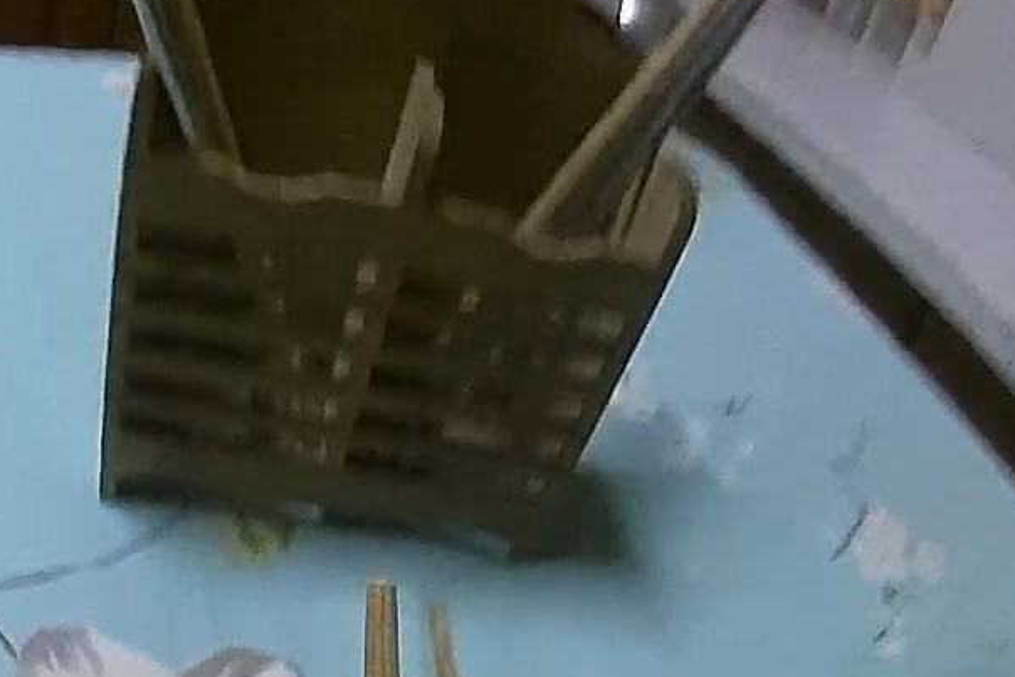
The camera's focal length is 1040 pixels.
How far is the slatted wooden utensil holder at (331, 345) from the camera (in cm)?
26.6
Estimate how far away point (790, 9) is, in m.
1.014
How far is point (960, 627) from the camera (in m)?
0.369
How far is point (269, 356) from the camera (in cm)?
28.1
